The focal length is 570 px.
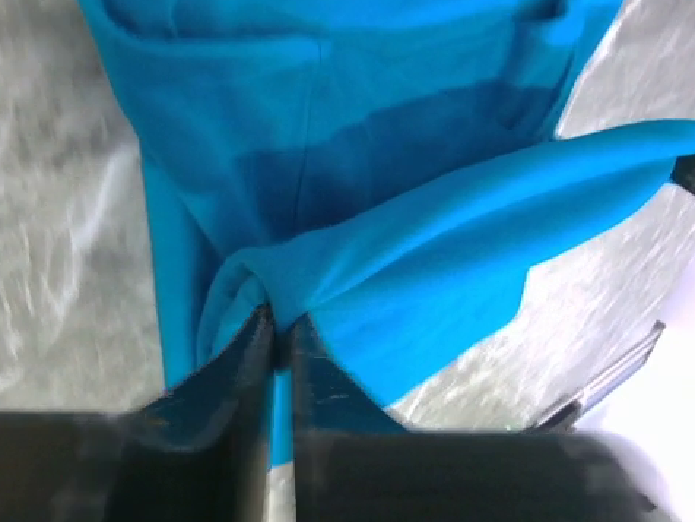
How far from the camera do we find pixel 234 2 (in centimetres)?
16.2

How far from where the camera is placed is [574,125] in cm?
33.9

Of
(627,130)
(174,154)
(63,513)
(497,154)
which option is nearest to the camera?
(63,513)

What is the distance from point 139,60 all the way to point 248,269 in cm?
6.4

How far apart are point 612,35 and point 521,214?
156 millimetres

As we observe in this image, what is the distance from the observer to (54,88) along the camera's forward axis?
14.6 cm

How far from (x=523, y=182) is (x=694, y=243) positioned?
0.563m

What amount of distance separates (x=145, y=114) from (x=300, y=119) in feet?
0.192

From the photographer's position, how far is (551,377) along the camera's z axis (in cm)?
59.2

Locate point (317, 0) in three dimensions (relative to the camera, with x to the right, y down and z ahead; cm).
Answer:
(-1.0, -8.3, 18.0)

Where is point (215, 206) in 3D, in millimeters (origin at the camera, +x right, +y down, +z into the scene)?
(-44, -18, 188)

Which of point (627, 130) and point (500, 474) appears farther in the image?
point (627, 130)

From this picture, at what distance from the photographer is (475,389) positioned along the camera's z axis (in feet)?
1.550

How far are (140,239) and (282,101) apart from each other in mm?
67

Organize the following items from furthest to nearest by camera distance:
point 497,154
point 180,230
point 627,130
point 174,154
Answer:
point 497,154 → point 627,130 → point 180,230 → point 174,154

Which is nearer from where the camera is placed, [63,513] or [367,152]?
[63,513]

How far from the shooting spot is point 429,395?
419 millimetres

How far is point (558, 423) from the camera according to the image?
690mm

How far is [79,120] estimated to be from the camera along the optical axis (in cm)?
15.4

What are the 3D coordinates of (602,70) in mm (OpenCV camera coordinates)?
(141, -106, 325)

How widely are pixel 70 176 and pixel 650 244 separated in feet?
1.789

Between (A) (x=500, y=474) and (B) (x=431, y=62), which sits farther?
(B) (x=431, y=62)

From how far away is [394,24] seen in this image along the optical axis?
0.206 m
